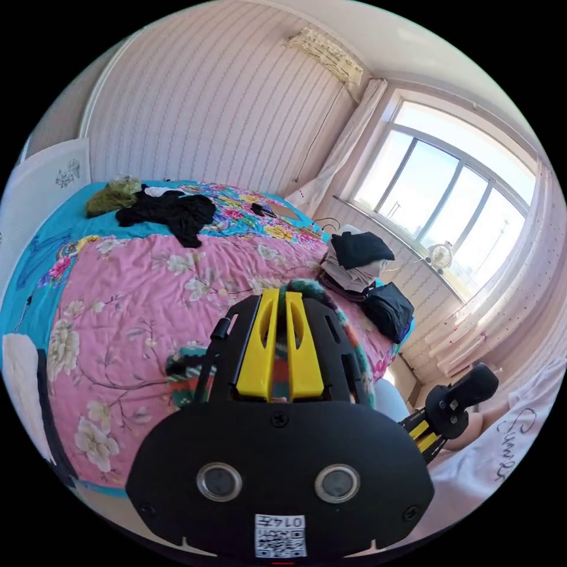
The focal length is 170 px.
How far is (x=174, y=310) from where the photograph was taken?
1.311 feet

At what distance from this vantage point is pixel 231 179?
1485mm

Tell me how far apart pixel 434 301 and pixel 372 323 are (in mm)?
1192

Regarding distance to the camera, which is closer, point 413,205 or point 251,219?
point 251,219

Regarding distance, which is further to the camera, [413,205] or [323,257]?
[413,205]

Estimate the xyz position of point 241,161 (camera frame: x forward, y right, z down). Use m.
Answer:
(1.387, -0.469, -1.327)

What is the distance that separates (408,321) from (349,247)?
0.537 meters

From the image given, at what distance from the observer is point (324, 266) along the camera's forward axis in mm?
770

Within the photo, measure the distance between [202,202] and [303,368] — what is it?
1.115 metres

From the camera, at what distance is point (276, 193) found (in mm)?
1882

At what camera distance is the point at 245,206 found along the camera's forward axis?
3.972ft

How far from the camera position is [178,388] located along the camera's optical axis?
10.66 inches

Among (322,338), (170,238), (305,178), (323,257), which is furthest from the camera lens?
(305,178)

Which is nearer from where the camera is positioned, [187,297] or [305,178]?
[187,297]

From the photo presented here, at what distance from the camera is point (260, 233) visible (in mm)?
967

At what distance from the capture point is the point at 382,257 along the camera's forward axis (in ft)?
2.173

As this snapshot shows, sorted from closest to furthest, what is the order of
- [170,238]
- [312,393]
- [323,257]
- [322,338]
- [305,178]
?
[312,393], [322,338], [170,238], [323,257], [305,178]

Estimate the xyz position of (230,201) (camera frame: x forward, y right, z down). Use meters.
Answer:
(1.177, -0.446, -0.701)

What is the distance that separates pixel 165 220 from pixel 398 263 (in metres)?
1.980

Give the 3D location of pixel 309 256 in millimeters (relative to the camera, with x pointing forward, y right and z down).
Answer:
(970, 135, -195)

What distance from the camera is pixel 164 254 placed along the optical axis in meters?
0.510

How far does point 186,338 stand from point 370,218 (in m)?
2.012

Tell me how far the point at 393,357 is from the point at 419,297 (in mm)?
1138
